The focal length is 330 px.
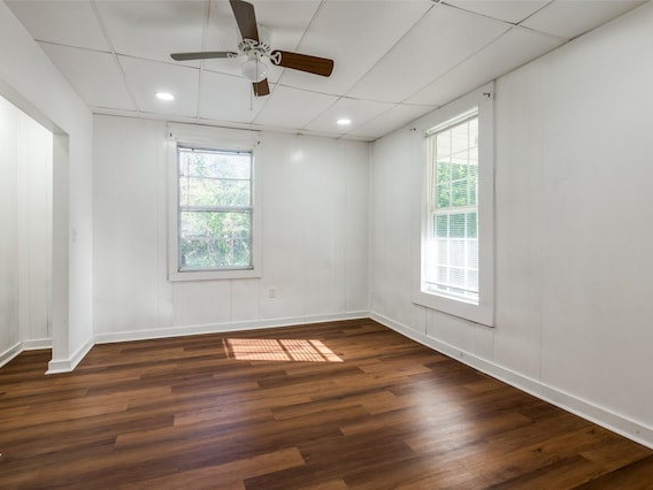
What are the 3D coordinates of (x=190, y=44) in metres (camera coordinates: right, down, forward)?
(-0.97, -1.43, 2.30)

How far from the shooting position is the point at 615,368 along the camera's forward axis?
218 centimetres

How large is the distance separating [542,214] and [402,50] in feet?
5.32

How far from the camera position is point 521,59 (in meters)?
2.61

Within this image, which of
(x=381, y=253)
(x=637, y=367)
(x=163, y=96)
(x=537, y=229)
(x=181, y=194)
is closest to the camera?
(x=637, y=367)

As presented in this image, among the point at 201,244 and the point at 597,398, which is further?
the point at 201,244

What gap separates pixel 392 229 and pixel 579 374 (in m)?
2.48

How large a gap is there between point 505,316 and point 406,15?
2413 millimetres

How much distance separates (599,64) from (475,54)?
2.52 feet

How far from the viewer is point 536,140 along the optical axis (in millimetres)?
2635

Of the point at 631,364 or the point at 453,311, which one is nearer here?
the point at 631,364

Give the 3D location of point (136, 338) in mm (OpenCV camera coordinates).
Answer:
(-2228, 1093, 3744)

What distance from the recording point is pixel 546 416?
233cm

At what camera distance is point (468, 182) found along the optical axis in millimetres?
3334

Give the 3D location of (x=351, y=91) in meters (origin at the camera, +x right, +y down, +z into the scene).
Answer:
(0.22, -1.45, 3.13)

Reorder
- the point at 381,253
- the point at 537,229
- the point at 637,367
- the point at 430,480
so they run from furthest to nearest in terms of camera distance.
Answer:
the point at 381,253 > the point at 537,229 > the point at 637,367 > the point at 430,480

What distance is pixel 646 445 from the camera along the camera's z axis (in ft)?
6.63

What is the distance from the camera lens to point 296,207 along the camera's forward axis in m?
4.48

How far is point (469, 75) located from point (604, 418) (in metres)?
2.69

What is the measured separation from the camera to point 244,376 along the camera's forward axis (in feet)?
9.35

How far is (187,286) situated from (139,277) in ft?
1.80

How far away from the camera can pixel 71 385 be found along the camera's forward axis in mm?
2590

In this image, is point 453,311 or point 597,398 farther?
point 453,311
